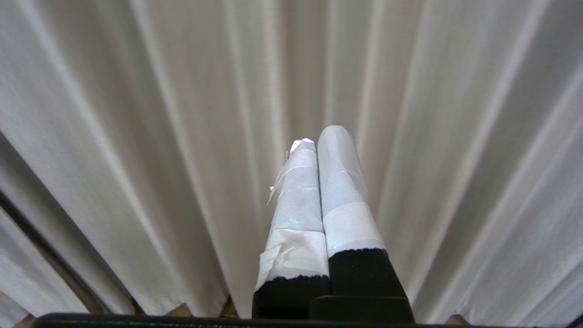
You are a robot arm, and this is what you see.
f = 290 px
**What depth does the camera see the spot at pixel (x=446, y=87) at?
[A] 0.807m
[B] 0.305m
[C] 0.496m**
C

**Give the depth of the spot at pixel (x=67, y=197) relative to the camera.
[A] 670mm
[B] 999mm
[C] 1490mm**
A

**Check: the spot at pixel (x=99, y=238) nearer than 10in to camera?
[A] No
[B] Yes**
A

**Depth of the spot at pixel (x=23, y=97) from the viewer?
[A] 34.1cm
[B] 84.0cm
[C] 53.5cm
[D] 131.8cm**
C

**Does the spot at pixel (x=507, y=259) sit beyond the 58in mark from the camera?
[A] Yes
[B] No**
B

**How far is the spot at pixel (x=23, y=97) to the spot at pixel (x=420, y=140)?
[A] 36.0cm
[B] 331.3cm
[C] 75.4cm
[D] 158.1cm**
C

